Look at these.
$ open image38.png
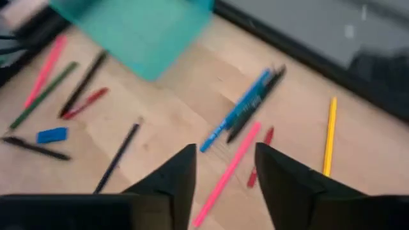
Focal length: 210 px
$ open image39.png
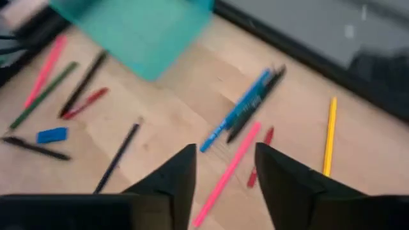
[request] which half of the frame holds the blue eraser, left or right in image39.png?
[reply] left
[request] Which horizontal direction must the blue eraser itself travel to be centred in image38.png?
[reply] right
